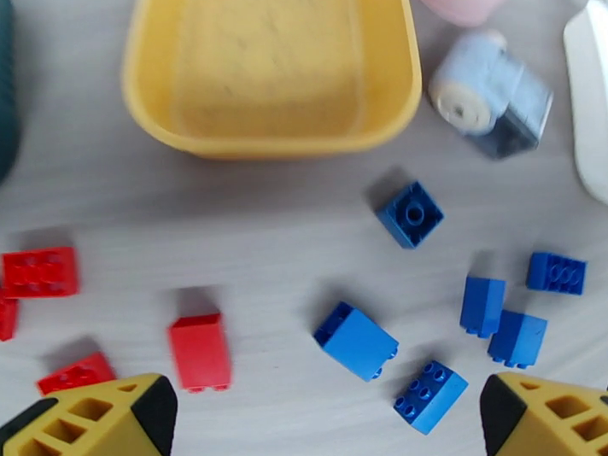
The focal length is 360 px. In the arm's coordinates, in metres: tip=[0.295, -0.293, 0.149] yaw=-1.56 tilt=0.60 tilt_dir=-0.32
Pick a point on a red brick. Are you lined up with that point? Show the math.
Red brick: at (200, 352)
Spot straight below the gripper: (272, 326)
Offset right in the picture ≈ -0.044 m
Offset up in the picture ≈ -0.011 m
Picture right, in the arm's axes = (cos(yaw), sin(yaw)) = (cos(-1.56), sin(-1.56)) = (0.011, -1.000)
Picture up, in the arm's axes = (-sin(yaw), cos(yaw)) = (1.000, 0.011)
Move = offset right × picture right + offset up × picture up = -0.044 × (0.011, -1.000) + (-0.011) × (1.000, 0.011) = (-0.011, 0.044) m
New position = tip + move = (0.295, -0.293) + (-0.011, 0.044) = (0.284, -0.249) m
Length of the move = √((-0.011)² + 0.044²) = 0.045 m
Lined up (within 0.02 m)? 0.045 ≥ 0.02, so no
